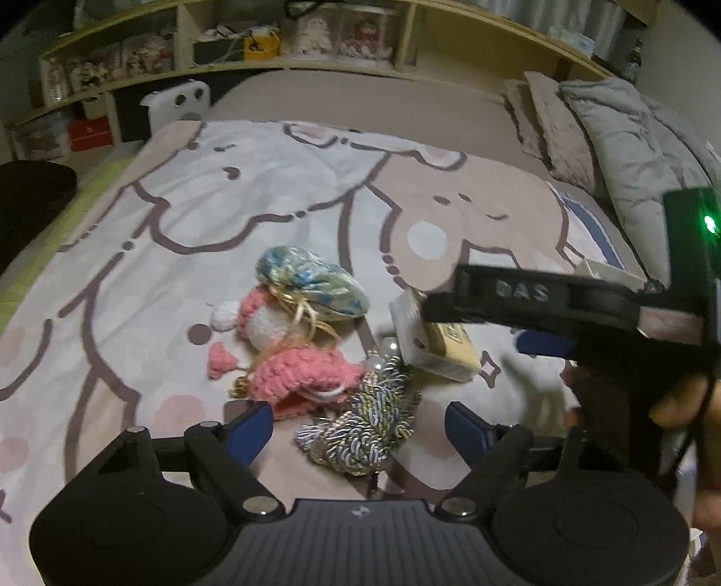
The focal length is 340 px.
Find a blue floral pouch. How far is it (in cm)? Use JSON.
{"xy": [311, 284], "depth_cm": 20.3}
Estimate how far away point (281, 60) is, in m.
0.766
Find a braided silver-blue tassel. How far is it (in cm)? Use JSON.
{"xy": [365, 423], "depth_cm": 18.9}
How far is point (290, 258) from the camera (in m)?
0.207
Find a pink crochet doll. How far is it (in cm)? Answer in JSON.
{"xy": [288, 359], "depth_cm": 18.7}
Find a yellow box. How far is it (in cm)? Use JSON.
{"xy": [446, 356], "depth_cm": 21.9}
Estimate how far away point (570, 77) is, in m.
0.818
